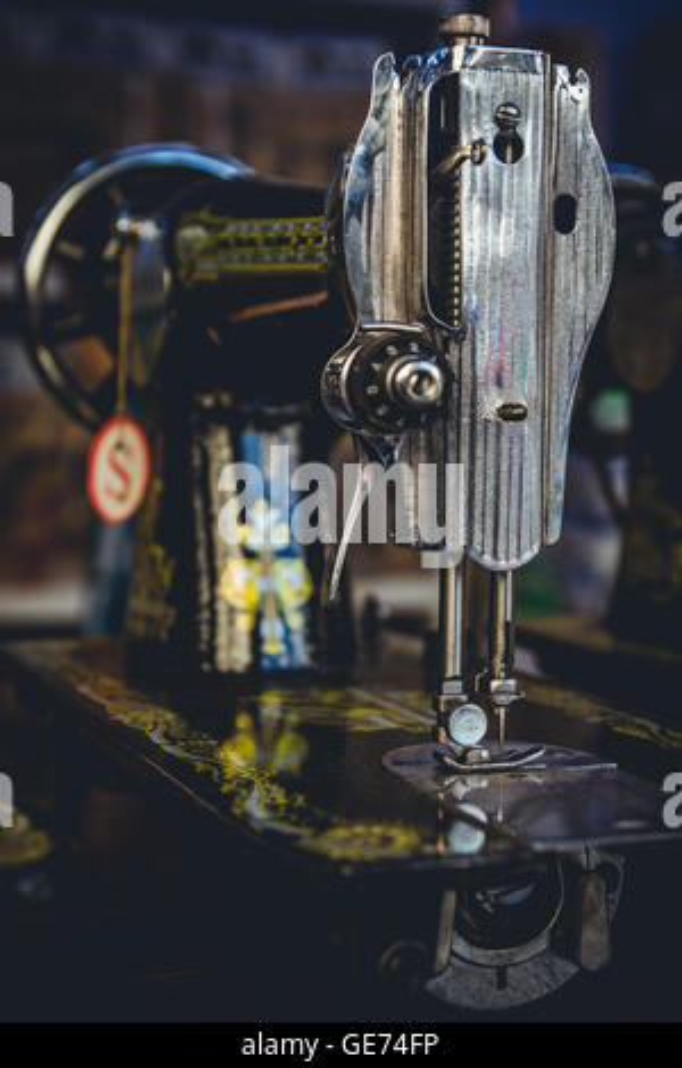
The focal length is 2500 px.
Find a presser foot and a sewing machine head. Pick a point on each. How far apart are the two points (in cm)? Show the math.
Presser foot: pixel (487, 760), depth ≈ 75.4 cm
Sewing machine head: pixel (473, 323), depth ≈ 74.3 cm
Offset in the image plane ≈ 13.1 cm
Depth offset = 75.4 − 74.3 = 1.1 cm
Distance = √(offset in the image plane² + depth offset²) = √(13.1² + 1.1²) = 13.1 cm
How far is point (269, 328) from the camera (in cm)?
89.7
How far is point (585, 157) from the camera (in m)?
0.757
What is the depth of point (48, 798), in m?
0.953
